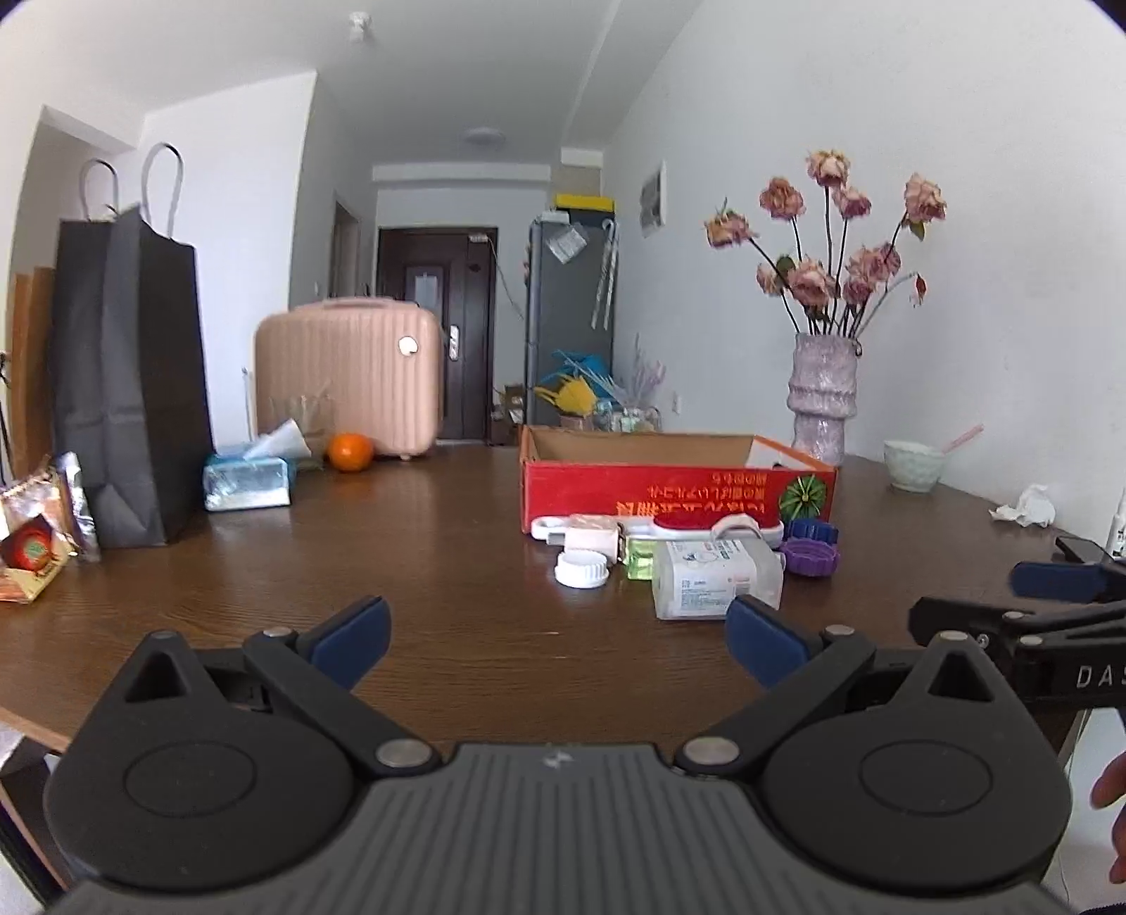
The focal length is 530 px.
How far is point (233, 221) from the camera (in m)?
2.361
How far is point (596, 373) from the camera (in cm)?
288.8
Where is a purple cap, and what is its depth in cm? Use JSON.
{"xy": [807, 557], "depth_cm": 39.1}
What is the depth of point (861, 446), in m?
1.019
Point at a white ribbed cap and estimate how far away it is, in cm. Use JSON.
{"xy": [580, 566], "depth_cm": 38.4}
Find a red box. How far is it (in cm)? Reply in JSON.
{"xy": [572, 471], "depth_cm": 47.7}
